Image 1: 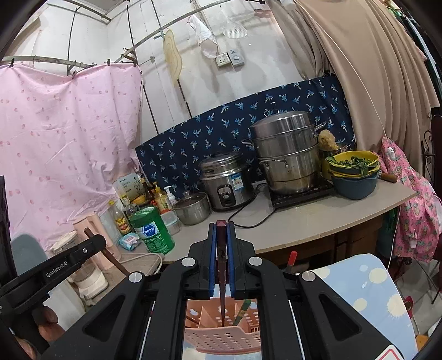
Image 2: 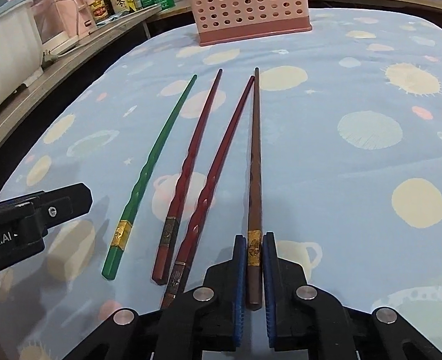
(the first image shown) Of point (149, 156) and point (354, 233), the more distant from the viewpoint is point (149, 156).
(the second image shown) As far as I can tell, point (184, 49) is 0.399m from the camera.
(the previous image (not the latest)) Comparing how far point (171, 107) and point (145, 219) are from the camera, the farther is point (171, 107).
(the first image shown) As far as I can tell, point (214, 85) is 1.003m from the camera.
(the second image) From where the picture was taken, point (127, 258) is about 0.147m away.
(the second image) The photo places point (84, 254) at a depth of 0.157m.
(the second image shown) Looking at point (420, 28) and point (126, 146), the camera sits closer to point (126, 146).
